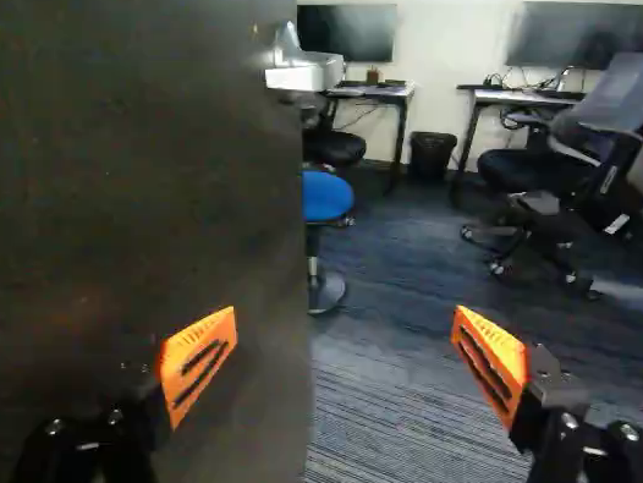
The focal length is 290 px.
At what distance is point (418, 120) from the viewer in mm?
2521

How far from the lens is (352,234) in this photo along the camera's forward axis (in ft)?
6.21

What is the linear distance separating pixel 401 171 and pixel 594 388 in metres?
2.16

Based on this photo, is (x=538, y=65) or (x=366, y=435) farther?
(x=538, y=65)

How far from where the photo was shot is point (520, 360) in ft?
0.41

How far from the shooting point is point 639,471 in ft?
0.26

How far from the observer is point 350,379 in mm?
1052

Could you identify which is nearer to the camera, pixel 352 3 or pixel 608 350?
pixel 608 350

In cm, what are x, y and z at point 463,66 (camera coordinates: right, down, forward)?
(109.5, -134.2, 219.3)

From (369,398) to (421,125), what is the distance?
2.31 meters

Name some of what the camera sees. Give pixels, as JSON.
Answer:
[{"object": "door", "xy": [120, 186]}]

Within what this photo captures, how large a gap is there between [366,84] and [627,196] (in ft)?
6.58

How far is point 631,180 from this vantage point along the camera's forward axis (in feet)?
6.45

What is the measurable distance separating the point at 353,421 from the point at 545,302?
1107mm

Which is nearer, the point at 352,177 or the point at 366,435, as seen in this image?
the point at 366,435

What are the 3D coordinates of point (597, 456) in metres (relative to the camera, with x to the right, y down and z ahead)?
(0.097, 0.076, 0.092)

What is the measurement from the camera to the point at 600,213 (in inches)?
74.60

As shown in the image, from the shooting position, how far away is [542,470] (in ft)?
0.27
